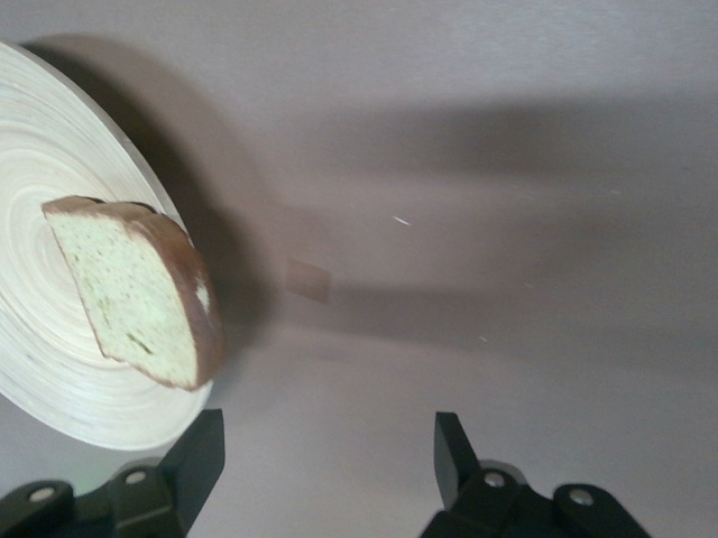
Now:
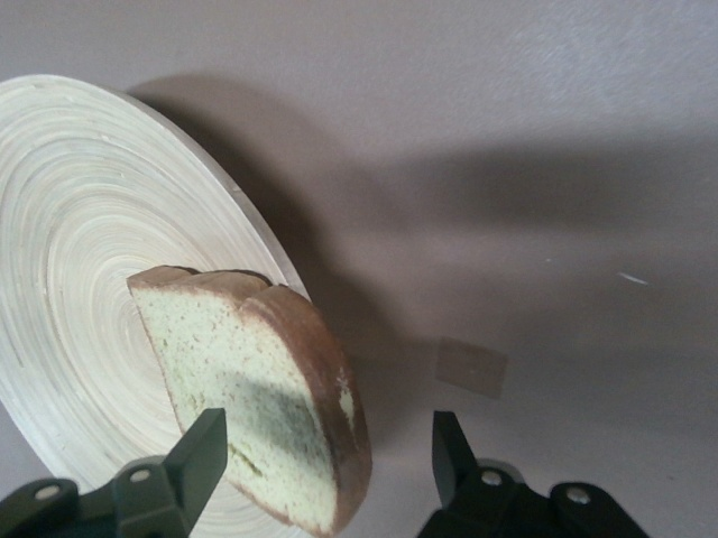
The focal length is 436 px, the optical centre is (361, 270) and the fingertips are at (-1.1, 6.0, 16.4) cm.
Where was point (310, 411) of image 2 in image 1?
[176, 299]
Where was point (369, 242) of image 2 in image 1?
[237, 187]
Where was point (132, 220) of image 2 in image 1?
[44, 155]
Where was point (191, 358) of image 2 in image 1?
[97, 268]
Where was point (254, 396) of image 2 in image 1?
[142, 293]
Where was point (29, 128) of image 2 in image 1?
out of view
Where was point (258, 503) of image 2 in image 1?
[151, 377]
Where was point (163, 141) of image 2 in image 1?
[65, 97]
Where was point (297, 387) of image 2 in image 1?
[168, 283]
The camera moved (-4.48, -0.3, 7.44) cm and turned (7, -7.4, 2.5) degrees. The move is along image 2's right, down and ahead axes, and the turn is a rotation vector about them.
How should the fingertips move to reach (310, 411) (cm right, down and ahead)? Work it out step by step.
In image 1: (176, 299)
Lens distortion: small
Corrected for the turn = (176, 299) rotated by (-7, 7.4, -2.5) degrees = (239, 357)
Shift in x = 239 - 310 = -71 px
Pixels from centre = 239 - 361 = -122 px
Depth = (focal length × move right - pixels from centre × move ahead) / shift = (436 × (-4.48) - (-122) × 7.44) / (-71) = (-1953.28 - (-907.68)) / (-71) = -1045.6 / (-71) = 14.7 cm
Right of the camera = (x - centre x) × depth / focal length = (310 - 361) × 14.7 / 436 = -1.7 cm
Down from the camera = (y - centre y) × depth / focal length = (411 - 270) × 14.7 / 436 = 4.8 cm
From the fingertips = (right, down, depth) - fingertips = (-1.7, 4.8, 14.7) - (-1.1, 6.0, 16.4) = (-0.6, -1.2, -1.7) cm
If I closed now, would that point be between the fingertips? maybe
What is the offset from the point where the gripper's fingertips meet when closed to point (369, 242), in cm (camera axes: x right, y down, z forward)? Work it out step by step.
In image 1: (237, 187)
Lens distortion: small
Corrected for the turn = (237, 187) rotated by (-7, 7.4, -2.5) degrees = (295, 247)
Shift in x = 295 - 369 = -74 px
Pixels from centre = 295 - 361 = -66 px
Depth = (focal length × move right - pixels from centre × move ahead) / shift = (436 × (-4.48) - (-66) × 7.44) / (-74) = (-1953.28 - (-491.04)) / (-74) = -1462.24 / (-74) = 19.8 cm
Right of the camera = (x - centre x) × depth / focal length = (369 - 361) × 19.8 / 436 = 0.4 cm
Down from the camera = (y - centre y) × depth / focal length = (242 - 270) × 19.8 / 436 = -1.3 cm
From the fingertips = (right, down, depth) - fingertips = (0.4, -1.3, 19.8) - (-1.1, 6.0, 16.4) = (1.5, -7.3, 3.4) cm
If I closed now, would that point be between the fingertips? no
